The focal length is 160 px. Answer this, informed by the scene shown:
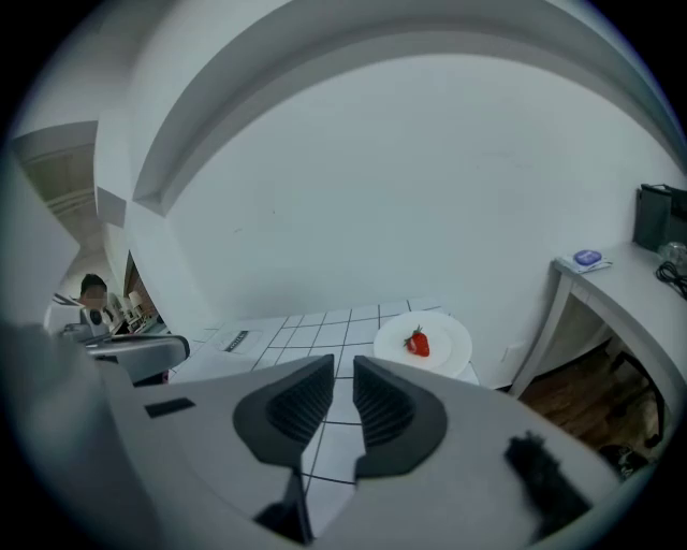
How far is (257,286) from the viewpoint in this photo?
1.838ft

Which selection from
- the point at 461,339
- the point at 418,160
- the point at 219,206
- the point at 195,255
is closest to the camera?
the point at 461,339

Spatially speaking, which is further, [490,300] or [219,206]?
[219,206]

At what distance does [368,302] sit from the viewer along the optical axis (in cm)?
46.4

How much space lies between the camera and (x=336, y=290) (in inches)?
18.75

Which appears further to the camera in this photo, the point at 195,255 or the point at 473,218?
the point at 195,255

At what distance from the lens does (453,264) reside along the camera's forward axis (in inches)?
14.22

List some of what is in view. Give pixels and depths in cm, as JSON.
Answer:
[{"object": "strawberry", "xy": [418, 342], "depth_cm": 21.5}, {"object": "plate", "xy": [450, 342], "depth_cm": 21.5}]

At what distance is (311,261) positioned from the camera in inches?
18.01

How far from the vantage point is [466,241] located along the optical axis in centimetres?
33.0

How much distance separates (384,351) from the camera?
23.9cm

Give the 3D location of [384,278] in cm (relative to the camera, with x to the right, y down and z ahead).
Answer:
(10.6, 1.2, 42.3)

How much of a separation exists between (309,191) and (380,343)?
1.231 feet

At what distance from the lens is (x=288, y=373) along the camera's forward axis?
0.080 meters

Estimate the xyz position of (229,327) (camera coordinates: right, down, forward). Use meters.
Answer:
(-0.396, 0.181, 0.471)

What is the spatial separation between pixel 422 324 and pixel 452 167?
0.336 meters

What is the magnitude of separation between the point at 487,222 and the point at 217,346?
2.587 feet

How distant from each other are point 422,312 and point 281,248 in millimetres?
410
